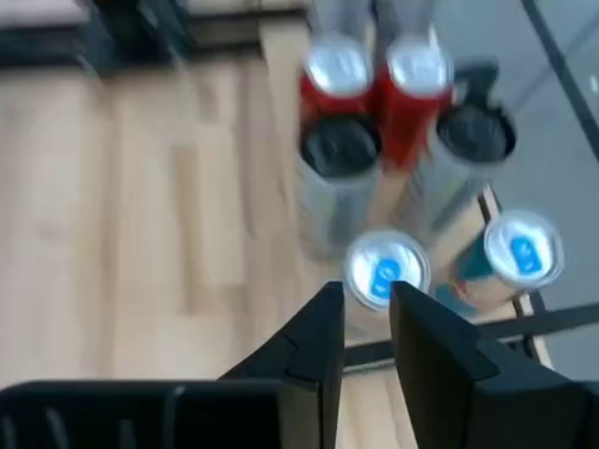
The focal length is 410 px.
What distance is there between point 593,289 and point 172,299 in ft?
4.62

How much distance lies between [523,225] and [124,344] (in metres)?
0.37

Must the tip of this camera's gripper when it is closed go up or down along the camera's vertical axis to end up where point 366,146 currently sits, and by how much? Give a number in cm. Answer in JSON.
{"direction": "up", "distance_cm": 6.8}

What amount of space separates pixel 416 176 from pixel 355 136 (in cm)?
7.3

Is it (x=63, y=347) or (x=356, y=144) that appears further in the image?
(x=63, y=347)

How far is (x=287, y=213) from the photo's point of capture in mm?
452

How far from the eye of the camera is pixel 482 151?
0.25 metres

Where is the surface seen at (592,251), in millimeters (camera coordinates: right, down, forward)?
(1021, 94, 1318)

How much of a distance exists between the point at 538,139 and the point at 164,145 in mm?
1506

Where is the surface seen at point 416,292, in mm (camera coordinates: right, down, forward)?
(28, 16, 94)

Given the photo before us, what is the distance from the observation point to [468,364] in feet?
0.20

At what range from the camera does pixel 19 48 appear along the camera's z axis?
50.1cm

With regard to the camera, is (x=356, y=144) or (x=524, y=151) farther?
(x=524, y=151)

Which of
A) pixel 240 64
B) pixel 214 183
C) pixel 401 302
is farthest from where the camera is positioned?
pixel 240 64

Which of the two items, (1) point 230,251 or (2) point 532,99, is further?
(2) point 532,99

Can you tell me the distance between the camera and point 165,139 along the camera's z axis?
0.49m

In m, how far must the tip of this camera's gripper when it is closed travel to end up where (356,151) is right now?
0.16

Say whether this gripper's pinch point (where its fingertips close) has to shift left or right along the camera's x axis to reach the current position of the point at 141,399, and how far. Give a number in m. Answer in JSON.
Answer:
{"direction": "left", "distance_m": 0.033}

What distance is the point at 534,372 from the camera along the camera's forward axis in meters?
0.06

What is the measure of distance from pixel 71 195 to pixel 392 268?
38.3cm

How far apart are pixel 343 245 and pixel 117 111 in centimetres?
34.0

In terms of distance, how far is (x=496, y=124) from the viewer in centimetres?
25.5

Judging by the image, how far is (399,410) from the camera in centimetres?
37.3

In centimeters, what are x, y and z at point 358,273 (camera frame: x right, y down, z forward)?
(3.6, 3.0, 24.0)

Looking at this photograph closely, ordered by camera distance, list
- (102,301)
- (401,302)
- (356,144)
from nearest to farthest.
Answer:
1. (401,302)
2. (356,144)
3. (102,301)

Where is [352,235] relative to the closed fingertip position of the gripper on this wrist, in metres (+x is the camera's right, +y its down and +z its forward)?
(0.025, -0.010, 0.221)

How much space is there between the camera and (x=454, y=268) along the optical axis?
0.994ft
